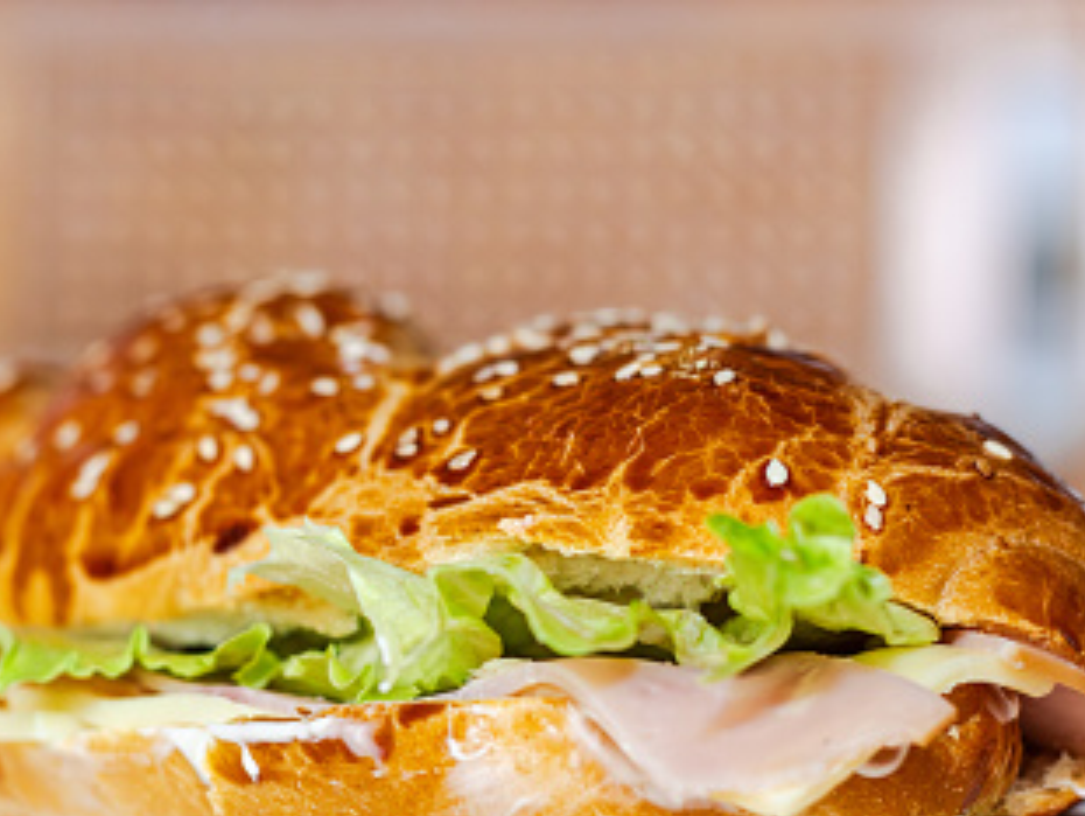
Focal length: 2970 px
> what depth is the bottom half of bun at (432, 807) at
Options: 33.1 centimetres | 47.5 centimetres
33.1 centimetres
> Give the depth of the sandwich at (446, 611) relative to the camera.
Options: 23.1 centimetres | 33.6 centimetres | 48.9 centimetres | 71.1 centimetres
33.6 centimetres
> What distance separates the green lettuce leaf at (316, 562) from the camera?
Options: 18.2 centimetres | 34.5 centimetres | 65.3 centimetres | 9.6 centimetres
34.5 centimetres
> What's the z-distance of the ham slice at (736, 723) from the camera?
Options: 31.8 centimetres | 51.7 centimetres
31.8 centimetres
